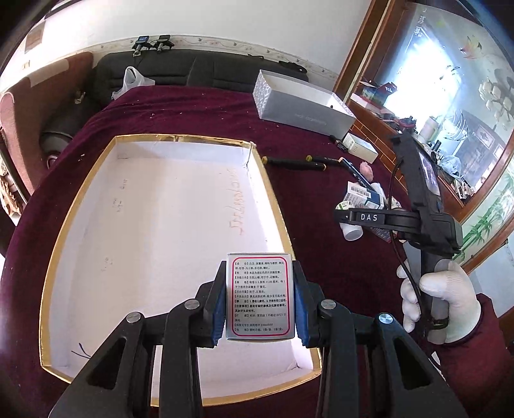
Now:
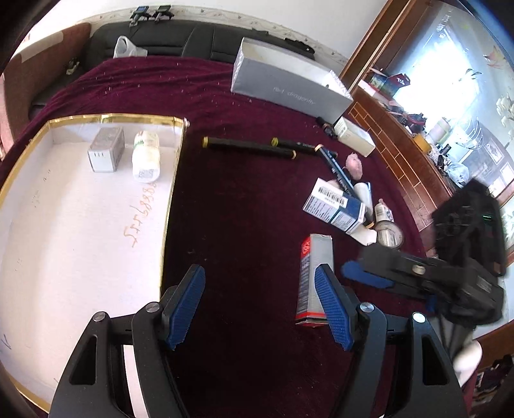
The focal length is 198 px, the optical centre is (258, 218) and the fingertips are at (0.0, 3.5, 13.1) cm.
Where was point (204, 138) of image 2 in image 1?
[263, 157]
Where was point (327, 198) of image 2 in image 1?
[358, 193]
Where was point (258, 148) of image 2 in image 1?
[300, 163]
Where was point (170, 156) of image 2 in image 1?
[241, 170]
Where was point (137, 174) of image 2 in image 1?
[223, 183]
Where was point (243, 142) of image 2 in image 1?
[288, 160]
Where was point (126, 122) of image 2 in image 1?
[200, 142]
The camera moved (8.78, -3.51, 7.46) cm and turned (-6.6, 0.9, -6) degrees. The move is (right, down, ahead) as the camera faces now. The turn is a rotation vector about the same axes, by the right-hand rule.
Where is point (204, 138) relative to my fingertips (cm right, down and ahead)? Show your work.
Same point in image 1: (263, 157)
Lens distortion: too large to triangulate
Depth ≈ 24.2 cm
Right of the camera ≈ -7.2 cm
Down from the camera ≈ -10.7 cm
From the fingertips = (right, down, depth) - fingertips = (-7.2, -10.7, 24.2) - (0.0, 3.5, 13.1) = (-7.2, -14.2, 11.1) cm
Between the fingers? no
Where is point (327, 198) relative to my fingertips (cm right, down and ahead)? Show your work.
Same point in image 1: (358, 193)
Lens distortion: too large to triangulate
Depth ≈ 22.8 cm
Right of the camera ≈ 8.4 cm
Down from the camera ≈ -2.3 cm
From the fingertips = (right, down, depth) - fingertips = (8.4, -2.3, 22.8) - (0.0, 3.5, 13.1) = (8.4, -5.8, 9.7) cm
Between the fingers? no
